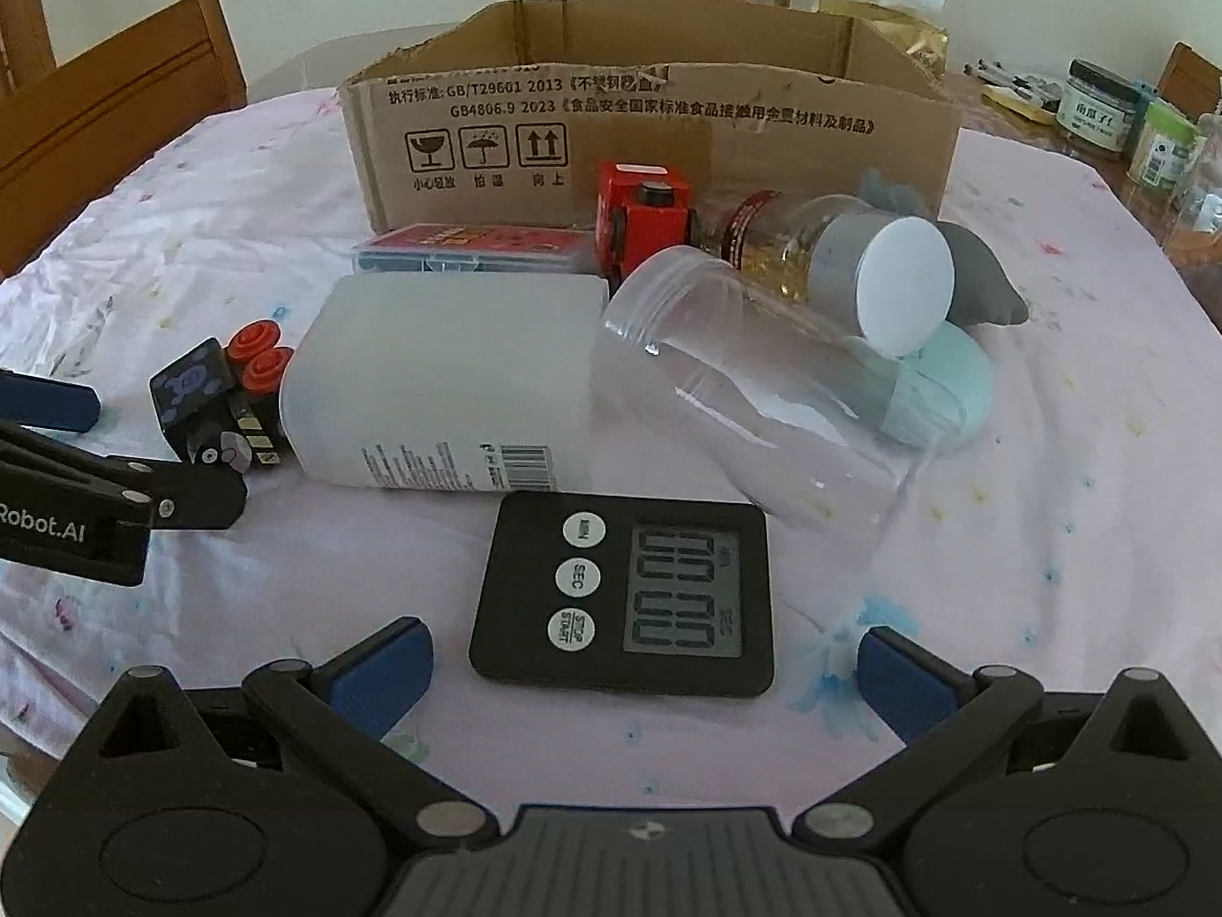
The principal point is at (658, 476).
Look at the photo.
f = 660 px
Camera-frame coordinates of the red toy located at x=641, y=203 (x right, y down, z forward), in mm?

(-1, -85, 194)

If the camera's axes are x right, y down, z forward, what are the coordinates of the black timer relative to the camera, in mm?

(-6, 27, 152)

